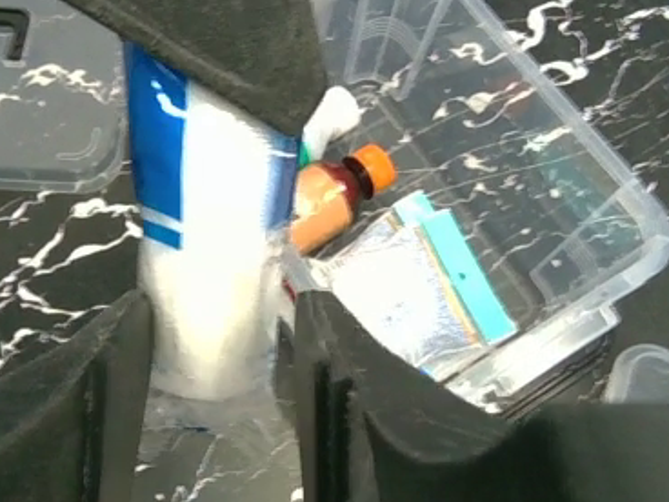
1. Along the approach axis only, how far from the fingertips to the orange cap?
21.6 cm
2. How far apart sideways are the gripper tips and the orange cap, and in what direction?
right 7.9 cm
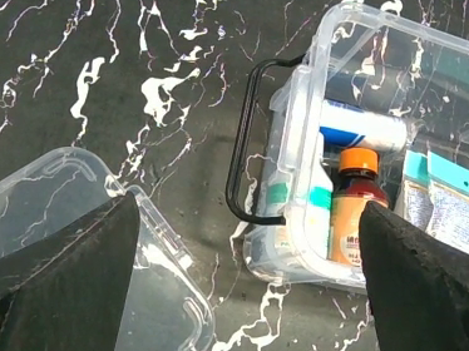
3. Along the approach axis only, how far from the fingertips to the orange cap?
15.0 cm
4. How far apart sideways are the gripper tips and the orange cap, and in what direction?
right 7.9 cm
